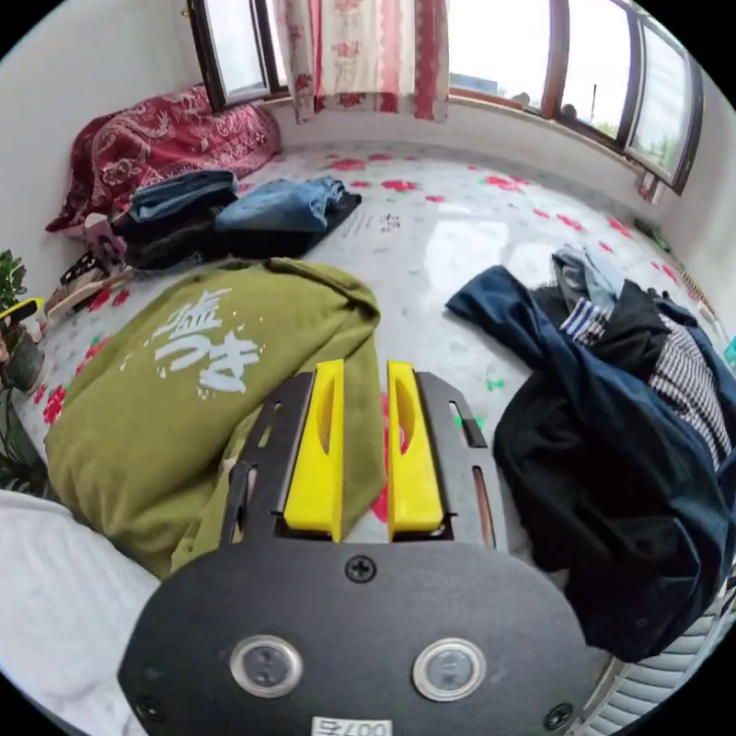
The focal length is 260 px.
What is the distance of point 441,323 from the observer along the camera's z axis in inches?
20.83

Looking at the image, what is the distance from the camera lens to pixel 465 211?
832 mm

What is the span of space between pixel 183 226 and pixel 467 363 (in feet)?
2.922

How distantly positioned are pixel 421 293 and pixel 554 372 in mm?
331

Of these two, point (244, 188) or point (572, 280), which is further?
point (244, 188)

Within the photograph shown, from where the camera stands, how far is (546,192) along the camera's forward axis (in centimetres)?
105.6

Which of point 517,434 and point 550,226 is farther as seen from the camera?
point 550,226

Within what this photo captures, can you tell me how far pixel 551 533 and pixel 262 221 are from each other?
0.851m

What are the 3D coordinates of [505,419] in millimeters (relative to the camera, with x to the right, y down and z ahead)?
(230, 84, 394)

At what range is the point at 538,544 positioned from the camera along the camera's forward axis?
28.3cm

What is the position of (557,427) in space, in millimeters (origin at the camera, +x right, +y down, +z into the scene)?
(315, 97, 360)

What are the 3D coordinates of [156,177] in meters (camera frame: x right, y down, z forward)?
(-0.917, -0.855, 0.709)

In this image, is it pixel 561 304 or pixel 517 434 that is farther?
pixel 561 304

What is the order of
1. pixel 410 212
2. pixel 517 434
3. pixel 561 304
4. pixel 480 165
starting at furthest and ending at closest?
pixel 480 165 → pixel 410 212 → pixel 561 304 → pixel 517 434

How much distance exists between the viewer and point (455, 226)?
75.9 cm

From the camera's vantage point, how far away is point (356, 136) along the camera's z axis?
4.256 ft

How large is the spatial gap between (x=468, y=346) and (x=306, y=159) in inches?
59.39

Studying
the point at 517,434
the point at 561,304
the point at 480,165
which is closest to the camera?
the point at 517,434

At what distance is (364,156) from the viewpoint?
3.944 ft

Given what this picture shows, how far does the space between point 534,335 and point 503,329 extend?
6.6 centimetres

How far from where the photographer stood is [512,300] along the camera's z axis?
521mm

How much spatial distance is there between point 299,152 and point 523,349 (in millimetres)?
1808

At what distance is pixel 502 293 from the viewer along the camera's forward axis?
54.7 cm
